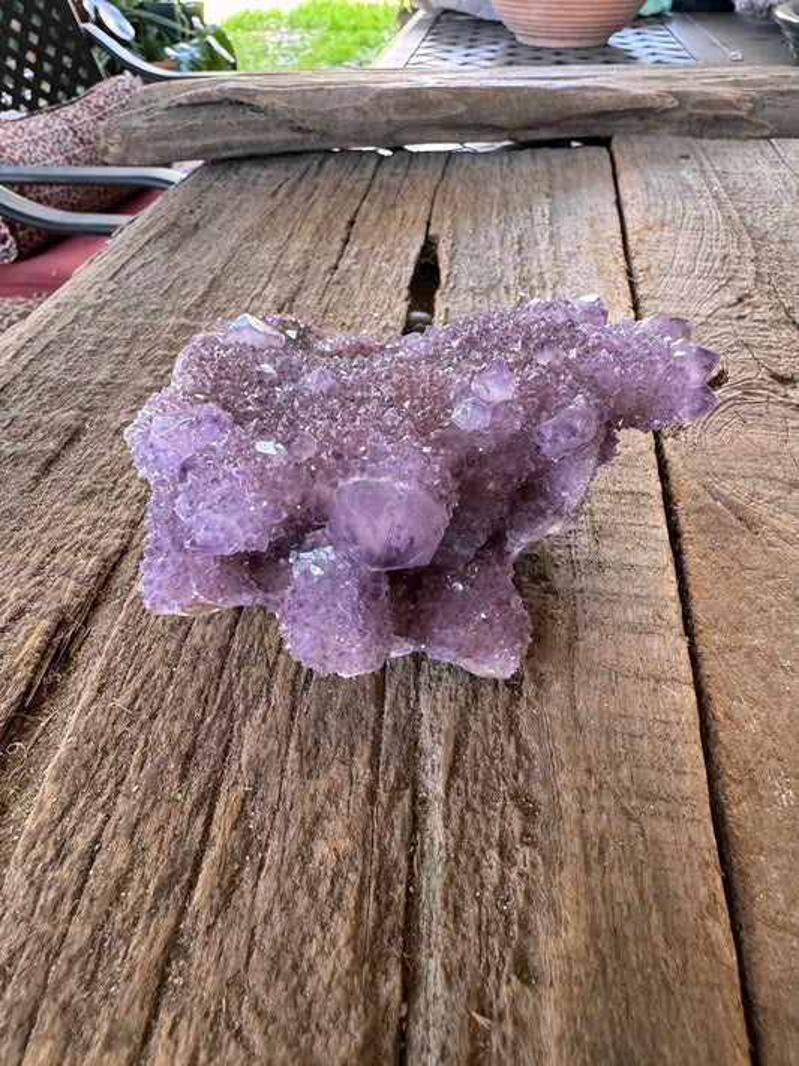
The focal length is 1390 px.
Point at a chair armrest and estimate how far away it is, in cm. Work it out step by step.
Pixel: (137, 60)
Opposite edges: (83, 30), (228, 74)
Size in pixels = sqrt((228 - 83)^2 + (74 - 30)^2) = 152 px
Actual size ≈ 30.0 cm
Distance from the camera = focal length * actual size / size in pixels = 1390 * 30.0 / 152 = 274.3 cm
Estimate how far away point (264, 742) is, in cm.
113.3
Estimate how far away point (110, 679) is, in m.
1.174
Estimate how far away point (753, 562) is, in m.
1.246
